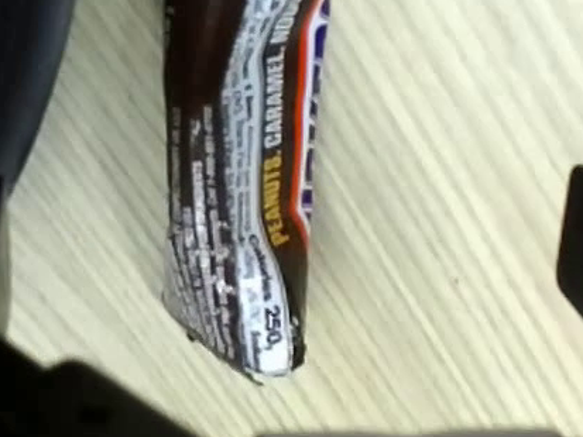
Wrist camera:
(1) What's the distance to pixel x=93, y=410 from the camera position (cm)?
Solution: around 9.2 centimetres
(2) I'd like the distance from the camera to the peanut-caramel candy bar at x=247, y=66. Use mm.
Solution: around 205 millimetres
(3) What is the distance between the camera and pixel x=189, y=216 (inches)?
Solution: around 8.2 inches
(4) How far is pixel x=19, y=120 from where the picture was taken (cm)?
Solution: around 16.3 centimetres
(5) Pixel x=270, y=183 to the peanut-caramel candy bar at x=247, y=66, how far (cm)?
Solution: around 2.8 centimetres
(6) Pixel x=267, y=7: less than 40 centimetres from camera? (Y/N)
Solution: Y
